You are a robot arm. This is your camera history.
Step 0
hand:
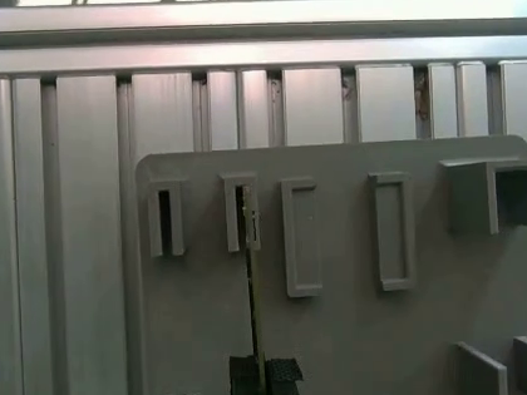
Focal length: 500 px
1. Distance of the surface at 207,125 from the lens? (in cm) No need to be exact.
26 centimeters, roughly.
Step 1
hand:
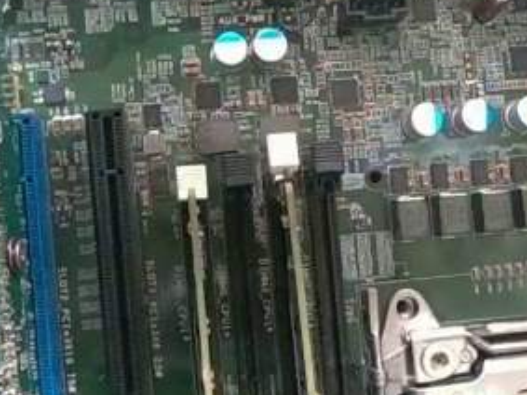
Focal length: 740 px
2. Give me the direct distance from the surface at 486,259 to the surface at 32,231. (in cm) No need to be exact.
11 centimeters or so.
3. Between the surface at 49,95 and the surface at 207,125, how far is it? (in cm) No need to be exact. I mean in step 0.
9 centimeters
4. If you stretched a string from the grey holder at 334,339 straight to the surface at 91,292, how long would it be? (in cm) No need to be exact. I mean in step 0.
13 centimeters
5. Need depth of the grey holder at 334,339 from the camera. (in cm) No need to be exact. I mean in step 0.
Approximately 26 centimeters.
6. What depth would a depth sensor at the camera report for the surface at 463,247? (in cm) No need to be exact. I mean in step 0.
The camera is 27 centimeters from the surface at 463,247.
